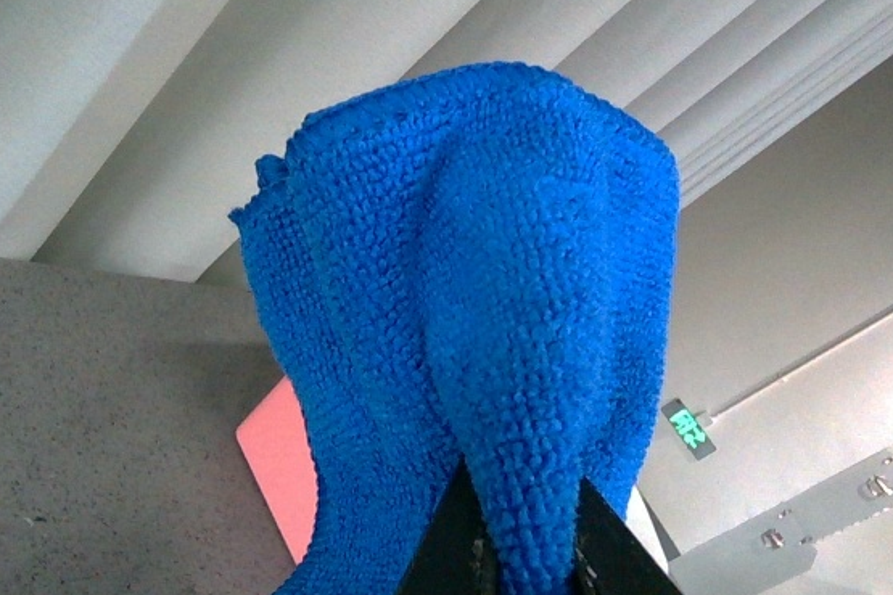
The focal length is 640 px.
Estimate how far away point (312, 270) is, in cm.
11.8
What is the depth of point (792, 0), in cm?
68.8
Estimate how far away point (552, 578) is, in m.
0.072
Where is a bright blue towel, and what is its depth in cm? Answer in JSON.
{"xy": [457, 235], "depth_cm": 9.8}
